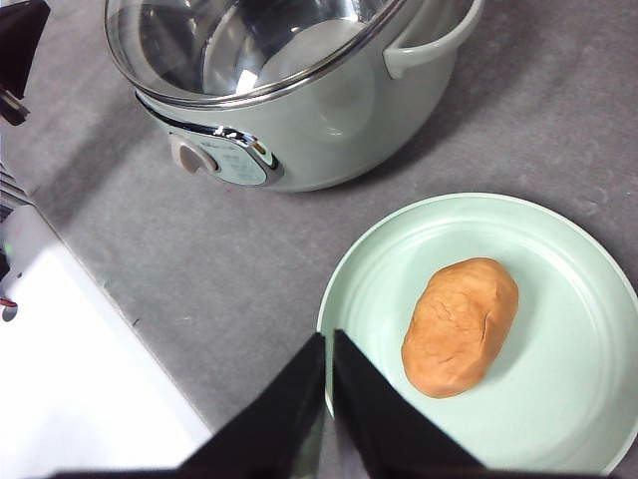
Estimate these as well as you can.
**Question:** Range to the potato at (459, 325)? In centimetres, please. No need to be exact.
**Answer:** 26 cm

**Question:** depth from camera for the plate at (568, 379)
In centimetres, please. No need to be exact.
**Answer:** 28 cm

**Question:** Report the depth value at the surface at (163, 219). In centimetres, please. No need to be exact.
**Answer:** 43 cm

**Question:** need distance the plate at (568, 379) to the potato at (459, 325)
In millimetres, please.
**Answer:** 82 mm

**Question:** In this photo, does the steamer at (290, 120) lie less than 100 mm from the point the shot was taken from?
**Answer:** no

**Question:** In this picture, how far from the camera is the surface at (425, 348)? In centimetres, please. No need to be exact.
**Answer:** 27 cm

